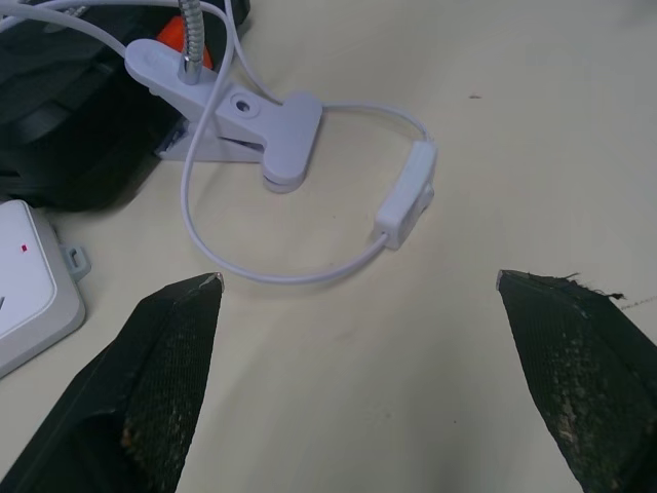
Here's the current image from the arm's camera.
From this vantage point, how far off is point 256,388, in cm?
17 centimetres
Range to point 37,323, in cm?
18 centimetres
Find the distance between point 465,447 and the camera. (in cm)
14 centimetres
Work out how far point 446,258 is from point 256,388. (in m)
0.11 metres
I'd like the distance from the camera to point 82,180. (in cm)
22 centimetres
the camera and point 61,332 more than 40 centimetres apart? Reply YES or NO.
NO
